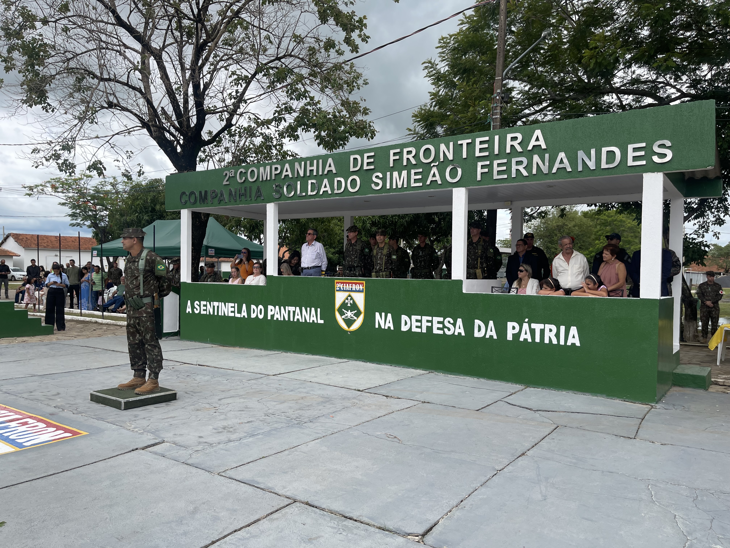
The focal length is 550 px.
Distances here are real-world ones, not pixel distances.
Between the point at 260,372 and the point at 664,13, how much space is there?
1099 cm

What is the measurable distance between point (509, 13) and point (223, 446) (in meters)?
15.4

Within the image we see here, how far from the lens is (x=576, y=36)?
1359 cm

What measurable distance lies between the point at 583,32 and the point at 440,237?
7790 mm

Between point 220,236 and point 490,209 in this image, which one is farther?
point 220,236

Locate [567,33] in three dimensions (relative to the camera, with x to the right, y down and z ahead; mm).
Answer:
(5278, -6262, 14359)

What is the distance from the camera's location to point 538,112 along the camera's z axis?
15320 mm

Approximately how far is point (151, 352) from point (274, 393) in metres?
1.54

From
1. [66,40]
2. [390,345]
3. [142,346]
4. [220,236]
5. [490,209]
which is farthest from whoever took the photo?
[220,236]

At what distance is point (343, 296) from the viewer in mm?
9508

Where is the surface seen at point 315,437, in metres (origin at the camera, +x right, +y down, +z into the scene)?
(-0.46, 1.50, 5.07)

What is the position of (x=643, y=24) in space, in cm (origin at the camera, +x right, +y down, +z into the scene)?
(632, -566, 1251)

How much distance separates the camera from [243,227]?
2681 centimetres

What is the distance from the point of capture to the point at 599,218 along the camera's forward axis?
53.5 m

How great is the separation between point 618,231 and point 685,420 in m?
58.6

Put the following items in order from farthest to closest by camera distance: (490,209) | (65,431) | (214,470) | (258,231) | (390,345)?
(258,231)
(490,209)
(390,345)
(65,431)
(214,470)

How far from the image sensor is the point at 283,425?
5.45 meters

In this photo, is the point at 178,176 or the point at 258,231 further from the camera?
the point at 258,231

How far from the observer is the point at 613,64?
40.5 feet

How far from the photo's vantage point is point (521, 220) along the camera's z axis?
1065cm

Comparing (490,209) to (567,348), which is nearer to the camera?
(567,348)

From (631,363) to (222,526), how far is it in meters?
5.32

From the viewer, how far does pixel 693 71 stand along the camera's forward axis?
1268cm
